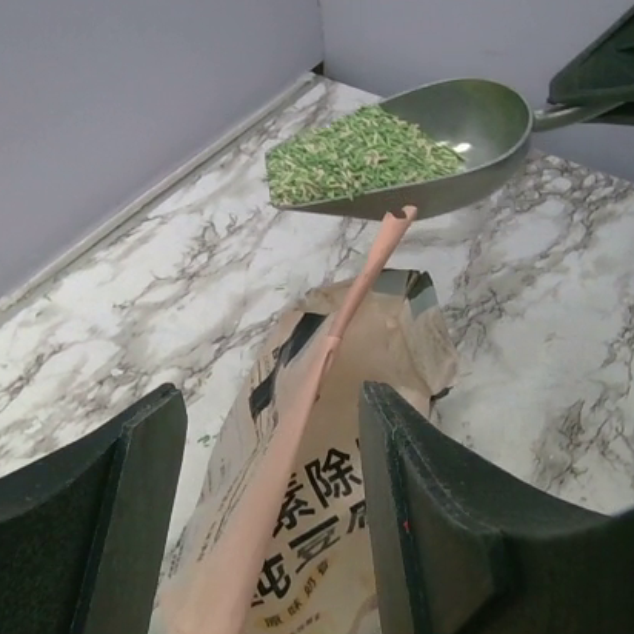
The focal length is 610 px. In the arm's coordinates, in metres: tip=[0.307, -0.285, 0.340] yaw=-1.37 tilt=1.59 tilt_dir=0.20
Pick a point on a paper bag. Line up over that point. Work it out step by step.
Paper bag: at (310, 605)
Where the gripper would land: (319, 617)
Offset right in the picture ≈ -0.004 m
Offset up in the picture ≈ 0.004 m
Picture right, in the arm's axes = (cos(yaw), sin(yaw)) = (cos(-1.37), sin(-1.37)) = (0.199, -0.980)
Picture up, in the arm's axes = (-sin(yaw), cos(yaw)) = (0.980, 0.199)
Move = offset right × picture right + offset up × picture up = -0.004 × (0.199, -0.980) + 0.004 × (0.980, 0.199) = (0.003, 0.005) m
Goal = tip + move = (0.307, -0.285) + (0.003, 0.005) = (0.310, -0.280) m
Distance to move = √(0.003² + 0.005²) = 0.006 m
Lined up before moving (within 0.02 m)? 0.006 < 0.02, so yes
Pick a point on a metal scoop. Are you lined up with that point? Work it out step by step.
Metal scoop: at (480, 119)
Where the gripper would land: (319, 617)
Offset right in the picture ≈ 0.102 m
Offset up in the picture ≈ 0.210 m
Picture right, in the arm's axes = (cos(yaw), sin(yaw)) = (cos(-1.37), sin(-1.37)) = (0.199, -0.980)
Picture up, in the arm's axes = (-sin(yaw), cos(yaw)) = (0.980, 0.199)
Move = offset right × picture right + offset up × picture up = 0.102 × (0.199, -0.980) + 0.210 × (0.980, 0.199) = (0.226, -0.058) m
Goal = tip + move = (0.307, -0.285) + (0.226, -0.058) = (0.533, -0.343) m
Distance to move = √(0.226² + (-0.058)²) = 0.233 m
Lined up (within 0.02 m)? 0.233 ≥ 0.02, so no
